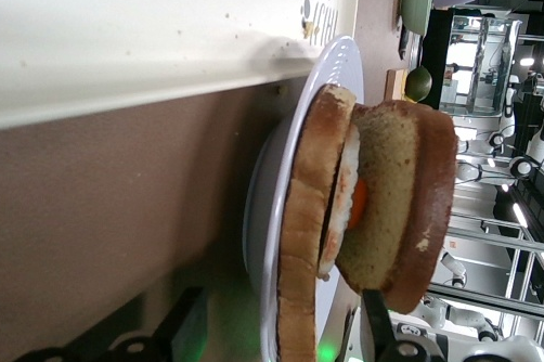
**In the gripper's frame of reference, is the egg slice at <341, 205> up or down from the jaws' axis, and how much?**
up 3.9 centimetres

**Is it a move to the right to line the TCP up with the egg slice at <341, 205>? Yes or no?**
yes

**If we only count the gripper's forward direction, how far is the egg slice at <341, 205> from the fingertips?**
approximately 4.2 centimetres

